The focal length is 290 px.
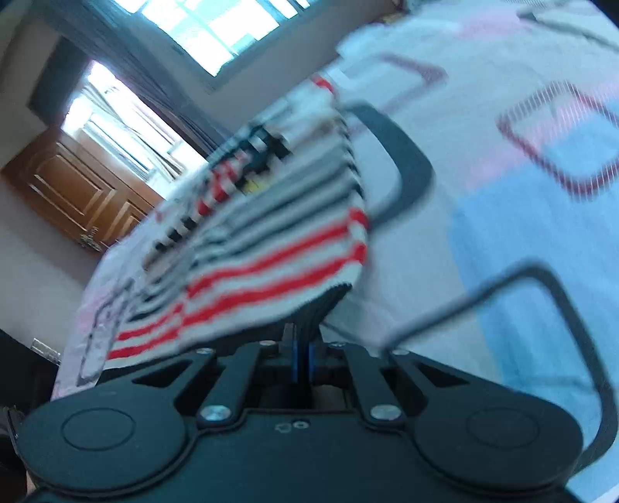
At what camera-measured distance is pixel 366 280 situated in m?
0.19

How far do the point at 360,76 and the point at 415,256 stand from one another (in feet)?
1.30

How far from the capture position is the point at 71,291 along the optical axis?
1.54 m

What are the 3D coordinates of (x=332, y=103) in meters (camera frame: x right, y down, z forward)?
(0.041, -0.245, 0.389)

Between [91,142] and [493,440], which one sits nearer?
[493,440]

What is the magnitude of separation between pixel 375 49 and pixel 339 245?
50.4cm

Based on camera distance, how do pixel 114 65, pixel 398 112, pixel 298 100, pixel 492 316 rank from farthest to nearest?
1. pixel 114 65
2. pixel 298 100
3. pixel 398 112
4. pixel 492 316

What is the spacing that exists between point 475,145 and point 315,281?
0.17 metres

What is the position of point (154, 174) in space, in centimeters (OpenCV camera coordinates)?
(-216.9, -128.7, 359.2)

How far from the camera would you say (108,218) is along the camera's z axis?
1.91 m

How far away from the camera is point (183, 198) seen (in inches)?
24.22

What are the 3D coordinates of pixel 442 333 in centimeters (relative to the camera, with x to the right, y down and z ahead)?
(7.3, 3.7, 13.7)

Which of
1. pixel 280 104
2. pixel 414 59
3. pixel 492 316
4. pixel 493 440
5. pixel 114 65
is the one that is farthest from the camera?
pixel 114 65

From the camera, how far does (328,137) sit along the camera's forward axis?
32.7 centimetres

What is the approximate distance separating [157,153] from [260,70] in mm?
2402

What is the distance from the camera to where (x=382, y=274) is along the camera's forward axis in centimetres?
18.3

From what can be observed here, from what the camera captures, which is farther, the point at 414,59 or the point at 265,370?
the point at 414,59

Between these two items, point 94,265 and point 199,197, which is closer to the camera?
point 199,197

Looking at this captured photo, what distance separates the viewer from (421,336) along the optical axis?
0.14 m

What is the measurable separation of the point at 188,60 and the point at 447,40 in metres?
2.00

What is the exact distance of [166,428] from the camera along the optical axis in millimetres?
50

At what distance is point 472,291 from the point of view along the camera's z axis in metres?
0.14

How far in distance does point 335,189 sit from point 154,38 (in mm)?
2224
